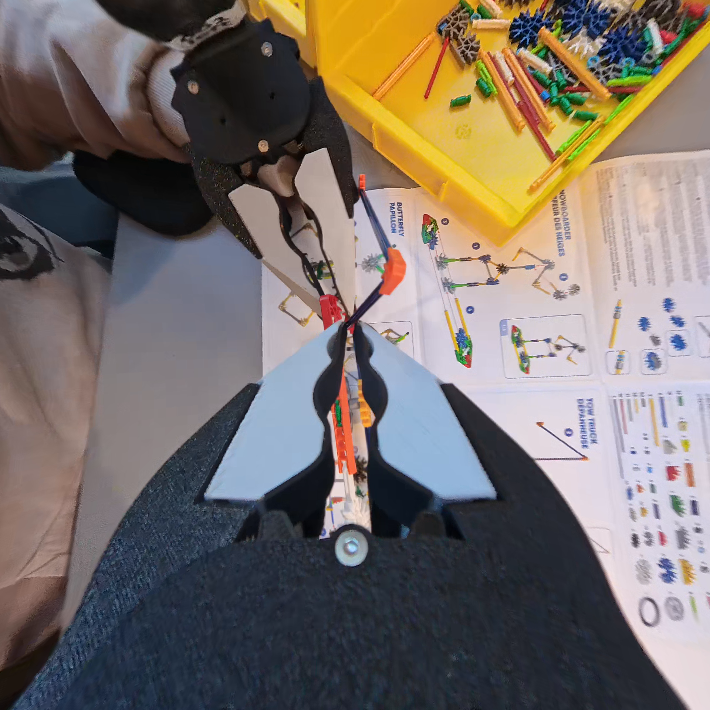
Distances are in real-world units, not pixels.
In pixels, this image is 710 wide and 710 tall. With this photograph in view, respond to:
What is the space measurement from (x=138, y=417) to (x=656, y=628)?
459mm

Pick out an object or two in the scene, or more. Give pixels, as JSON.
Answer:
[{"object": "blue rod", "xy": [359, 313]}]

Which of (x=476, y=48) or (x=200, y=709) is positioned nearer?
(x=200, y=709)

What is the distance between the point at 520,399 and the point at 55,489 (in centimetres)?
41.9

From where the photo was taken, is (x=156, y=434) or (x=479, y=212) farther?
(x=156, y=434)

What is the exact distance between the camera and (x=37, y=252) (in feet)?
0.907

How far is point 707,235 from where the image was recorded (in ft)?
0.798

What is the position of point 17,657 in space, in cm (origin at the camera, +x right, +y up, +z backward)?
(-32.4, -29.1, -28.6)

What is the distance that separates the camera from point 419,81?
284 mm

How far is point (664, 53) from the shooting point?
0.254 m

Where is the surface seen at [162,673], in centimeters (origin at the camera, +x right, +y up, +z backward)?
(-2.5, -4.2, -3.9)

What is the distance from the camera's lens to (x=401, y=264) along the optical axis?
16.2 centimetres

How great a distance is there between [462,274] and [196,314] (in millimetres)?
253

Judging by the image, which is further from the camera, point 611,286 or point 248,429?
point 611,286

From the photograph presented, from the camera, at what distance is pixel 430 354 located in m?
0.261

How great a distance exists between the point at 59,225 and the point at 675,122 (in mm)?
680

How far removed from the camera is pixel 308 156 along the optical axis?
0.571ft

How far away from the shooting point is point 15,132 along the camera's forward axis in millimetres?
283
